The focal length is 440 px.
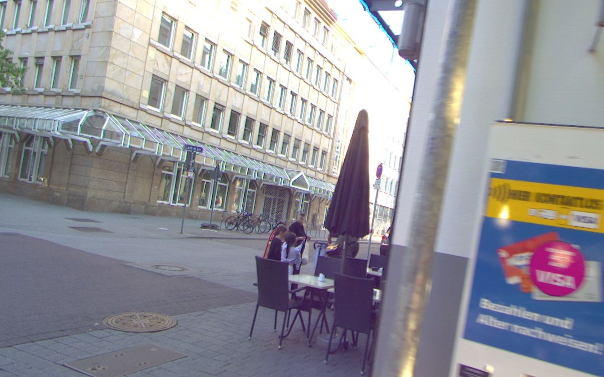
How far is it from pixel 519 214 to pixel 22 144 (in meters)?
26.5

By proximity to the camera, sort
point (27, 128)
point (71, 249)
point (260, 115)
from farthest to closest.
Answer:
point (260, 115)
point (27, 128)
point (71, 249)

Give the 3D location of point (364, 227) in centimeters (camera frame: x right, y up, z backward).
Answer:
(74, -44, -511)

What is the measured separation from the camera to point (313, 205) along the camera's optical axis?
36884 millimetres

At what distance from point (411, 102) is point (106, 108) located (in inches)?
812

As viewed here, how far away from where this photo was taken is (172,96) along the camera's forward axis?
23469 mm

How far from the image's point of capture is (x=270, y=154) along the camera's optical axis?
31.0 meters

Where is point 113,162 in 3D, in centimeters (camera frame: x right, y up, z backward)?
(-855, 111, -2112)

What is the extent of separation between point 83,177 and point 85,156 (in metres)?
0.90

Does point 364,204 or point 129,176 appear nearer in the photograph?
point 364,204

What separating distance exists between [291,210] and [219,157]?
10191 mm

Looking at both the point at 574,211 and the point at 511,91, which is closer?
the point at 574,211

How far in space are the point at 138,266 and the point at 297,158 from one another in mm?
25730

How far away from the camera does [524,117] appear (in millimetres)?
2020

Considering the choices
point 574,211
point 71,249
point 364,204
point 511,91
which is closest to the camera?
point 574,211

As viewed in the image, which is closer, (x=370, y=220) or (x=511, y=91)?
(x=511, y=91)

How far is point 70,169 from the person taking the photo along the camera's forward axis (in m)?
21.0

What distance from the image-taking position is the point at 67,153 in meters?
21.2

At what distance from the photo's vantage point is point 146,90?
22177 millimetres

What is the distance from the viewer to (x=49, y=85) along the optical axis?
75.1 ft

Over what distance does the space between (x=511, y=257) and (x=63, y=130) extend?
76.9 feet

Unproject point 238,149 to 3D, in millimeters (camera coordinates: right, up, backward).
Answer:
(-3884, 2350, -28222)

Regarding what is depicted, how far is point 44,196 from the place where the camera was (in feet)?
70.9
